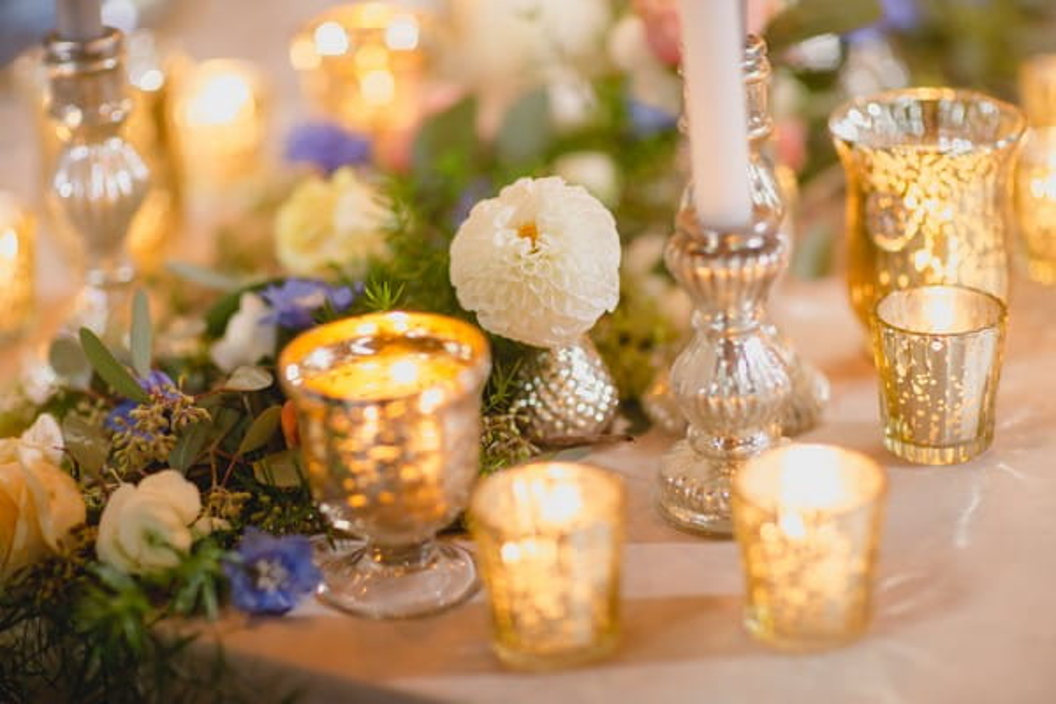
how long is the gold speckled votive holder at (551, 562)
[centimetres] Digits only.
7.2

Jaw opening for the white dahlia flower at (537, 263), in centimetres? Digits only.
6.8

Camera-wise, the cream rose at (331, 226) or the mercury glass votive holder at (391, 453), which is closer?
mercury glass votive holder

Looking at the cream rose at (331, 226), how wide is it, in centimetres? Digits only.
5.8

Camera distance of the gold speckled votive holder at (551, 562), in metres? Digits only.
0.795

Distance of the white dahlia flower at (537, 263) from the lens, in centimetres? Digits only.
91.2

